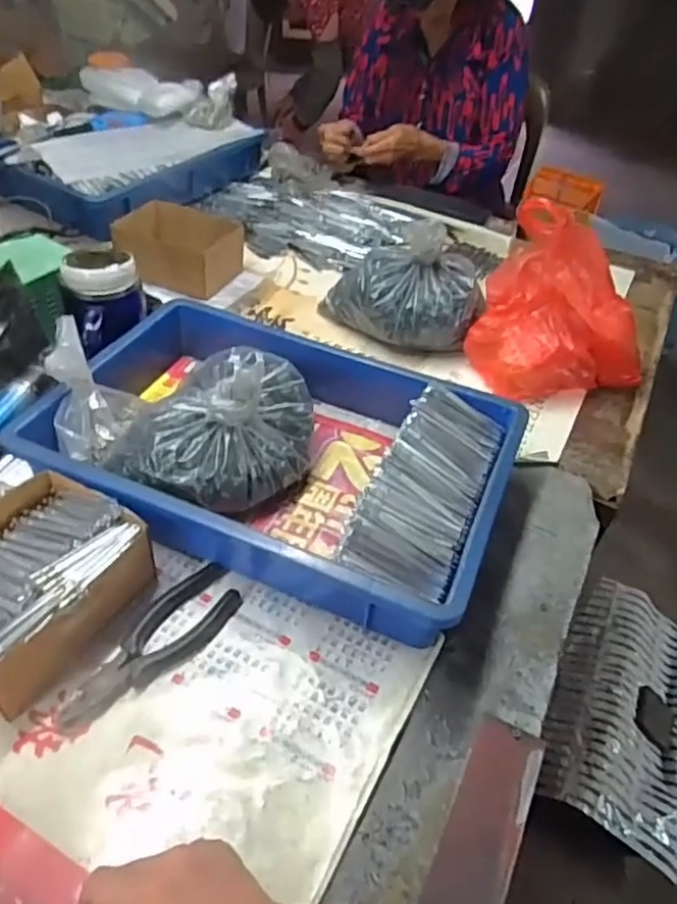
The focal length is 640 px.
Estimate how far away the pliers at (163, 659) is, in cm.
51.6
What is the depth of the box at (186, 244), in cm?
90.7
